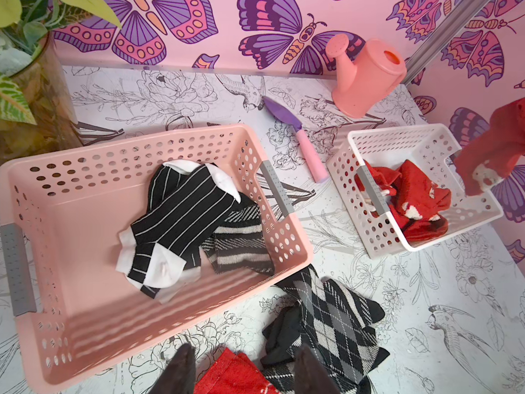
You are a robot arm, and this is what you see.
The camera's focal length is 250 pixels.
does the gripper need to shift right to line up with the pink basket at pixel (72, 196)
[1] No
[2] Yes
1
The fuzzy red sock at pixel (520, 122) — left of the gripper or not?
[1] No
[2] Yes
1
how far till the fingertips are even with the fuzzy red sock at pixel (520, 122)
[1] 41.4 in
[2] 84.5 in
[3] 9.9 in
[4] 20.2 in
3
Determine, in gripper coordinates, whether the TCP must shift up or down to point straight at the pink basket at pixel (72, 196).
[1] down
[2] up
1
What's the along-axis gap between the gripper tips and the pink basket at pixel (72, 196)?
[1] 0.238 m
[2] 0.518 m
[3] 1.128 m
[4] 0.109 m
1
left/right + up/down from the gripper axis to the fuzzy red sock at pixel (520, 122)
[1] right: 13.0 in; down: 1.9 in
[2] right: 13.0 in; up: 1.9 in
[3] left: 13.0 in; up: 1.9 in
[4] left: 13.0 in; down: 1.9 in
2
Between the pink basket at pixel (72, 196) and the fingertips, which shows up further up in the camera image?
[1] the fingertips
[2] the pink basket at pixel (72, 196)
2
